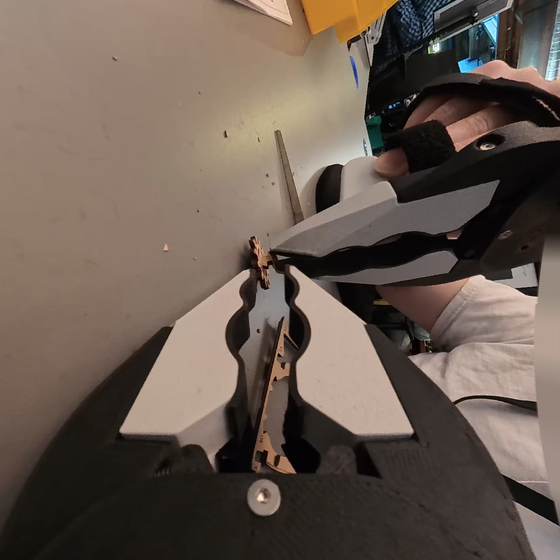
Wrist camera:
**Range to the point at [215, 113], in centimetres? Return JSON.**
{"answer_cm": 15.4}

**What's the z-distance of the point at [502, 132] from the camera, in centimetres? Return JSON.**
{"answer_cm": 11.9}

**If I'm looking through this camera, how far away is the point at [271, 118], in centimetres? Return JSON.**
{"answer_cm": 21.5}

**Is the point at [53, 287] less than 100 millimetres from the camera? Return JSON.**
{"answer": true}

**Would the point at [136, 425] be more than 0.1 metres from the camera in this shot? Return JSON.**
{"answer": false}

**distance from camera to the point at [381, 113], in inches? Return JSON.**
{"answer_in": 172.0}

